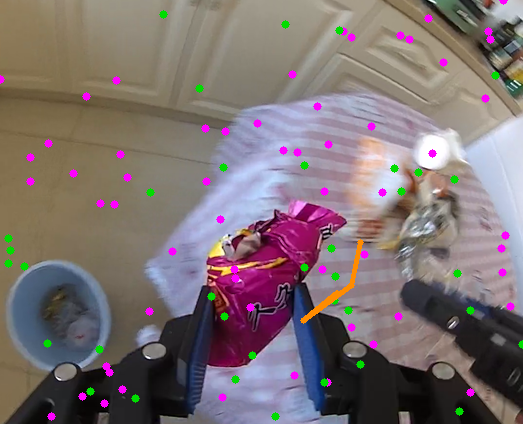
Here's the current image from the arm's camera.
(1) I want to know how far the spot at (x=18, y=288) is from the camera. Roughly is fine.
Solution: Its depth is about 480 mm.
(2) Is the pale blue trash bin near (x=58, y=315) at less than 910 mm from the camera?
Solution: yes
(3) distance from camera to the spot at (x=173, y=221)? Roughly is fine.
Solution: 954 mm or so.
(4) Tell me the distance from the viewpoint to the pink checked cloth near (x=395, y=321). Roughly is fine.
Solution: 278 mm or so.
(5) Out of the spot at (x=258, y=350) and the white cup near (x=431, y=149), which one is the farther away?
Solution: I think the white cup near (x=431, y=149).
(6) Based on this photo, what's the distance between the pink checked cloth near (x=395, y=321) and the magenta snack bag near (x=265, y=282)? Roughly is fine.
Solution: It comes to 230 mm.
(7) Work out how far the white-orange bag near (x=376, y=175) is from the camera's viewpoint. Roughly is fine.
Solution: Its depth is about 264 mm.
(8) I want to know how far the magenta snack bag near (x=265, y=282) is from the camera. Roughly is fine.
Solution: Approximately 116 mm.
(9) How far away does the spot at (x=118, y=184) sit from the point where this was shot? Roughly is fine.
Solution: The depth is 917 mm.
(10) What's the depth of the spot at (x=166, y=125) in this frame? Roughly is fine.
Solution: About 1066 mm from the camera.
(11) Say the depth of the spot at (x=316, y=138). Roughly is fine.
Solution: About 322 mm.
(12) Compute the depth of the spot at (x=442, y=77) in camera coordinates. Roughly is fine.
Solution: Roughly 789 mm.
